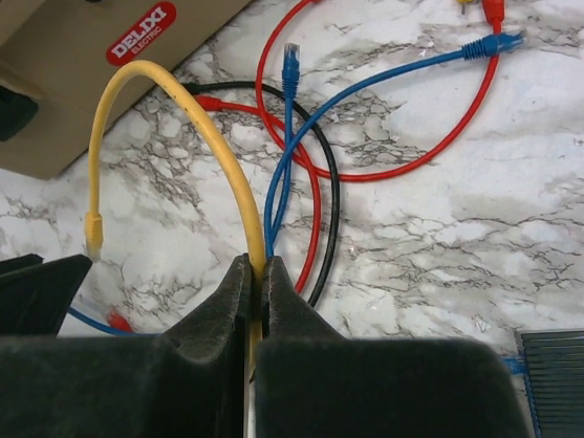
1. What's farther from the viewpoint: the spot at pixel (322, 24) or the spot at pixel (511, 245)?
The spot at pixel (322, 24).
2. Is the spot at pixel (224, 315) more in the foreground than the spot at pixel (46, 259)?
Yep.
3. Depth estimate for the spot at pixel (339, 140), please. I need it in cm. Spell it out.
Thirty-four centimetres.
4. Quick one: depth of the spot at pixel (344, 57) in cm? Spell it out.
Thirty-six centimetres.
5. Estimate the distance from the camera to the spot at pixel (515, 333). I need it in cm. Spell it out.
Twenty-seven centimetres.
